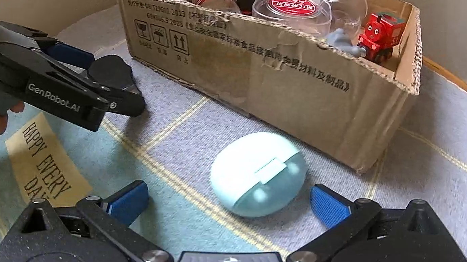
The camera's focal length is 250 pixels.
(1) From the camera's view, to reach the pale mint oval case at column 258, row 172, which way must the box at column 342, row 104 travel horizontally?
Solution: Left
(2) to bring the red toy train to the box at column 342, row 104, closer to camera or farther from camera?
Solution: Closer
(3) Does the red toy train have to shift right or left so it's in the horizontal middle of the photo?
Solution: Left
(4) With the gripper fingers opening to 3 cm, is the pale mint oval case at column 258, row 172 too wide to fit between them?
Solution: Yes
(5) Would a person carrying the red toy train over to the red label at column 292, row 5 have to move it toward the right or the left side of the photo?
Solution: Left
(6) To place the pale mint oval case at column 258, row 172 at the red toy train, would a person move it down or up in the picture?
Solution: Up
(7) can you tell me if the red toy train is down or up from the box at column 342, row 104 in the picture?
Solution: Up
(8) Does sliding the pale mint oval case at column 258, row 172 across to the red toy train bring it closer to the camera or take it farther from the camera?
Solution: Farther
